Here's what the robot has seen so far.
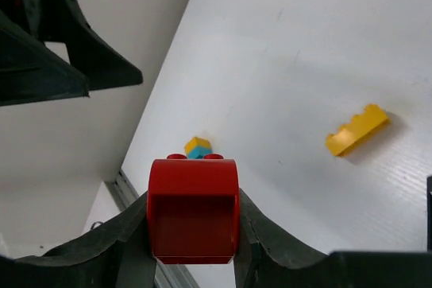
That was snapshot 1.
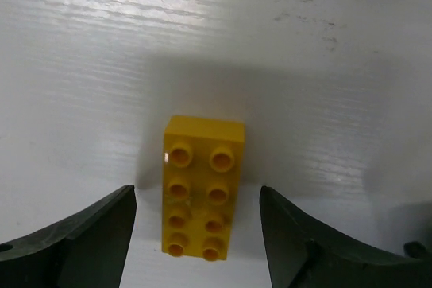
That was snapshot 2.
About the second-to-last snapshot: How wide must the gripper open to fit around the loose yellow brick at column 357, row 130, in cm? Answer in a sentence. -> My estimate is 2.4 cm.
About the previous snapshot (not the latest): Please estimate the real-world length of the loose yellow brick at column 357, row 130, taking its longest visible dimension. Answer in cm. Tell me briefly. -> Roughly 6.7 cm.
